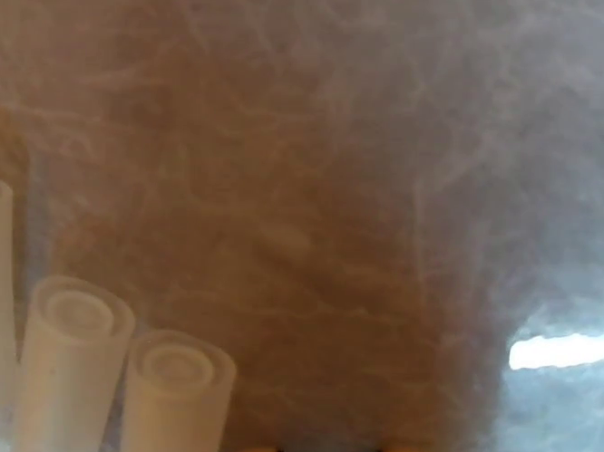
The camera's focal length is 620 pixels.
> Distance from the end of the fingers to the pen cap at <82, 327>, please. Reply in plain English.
The pen cap at <82, 327> is 0.037 m away.
